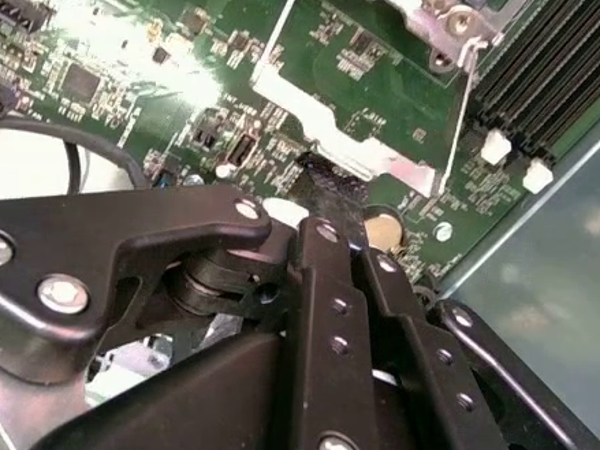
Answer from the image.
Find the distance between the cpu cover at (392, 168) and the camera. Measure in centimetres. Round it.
20 cm
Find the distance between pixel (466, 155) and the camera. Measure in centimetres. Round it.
21 cm
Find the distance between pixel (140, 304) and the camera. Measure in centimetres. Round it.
10 cm
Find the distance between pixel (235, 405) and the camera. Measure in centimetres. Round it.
7 cm
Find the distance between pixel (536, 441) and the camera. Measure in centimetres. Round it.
10 cm
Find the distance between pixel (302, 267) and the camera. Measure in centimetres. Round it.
10 cm
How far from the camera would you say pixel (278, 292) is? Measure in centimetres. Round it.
12 cm
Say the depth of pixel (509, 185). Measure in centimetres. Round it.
21 cm
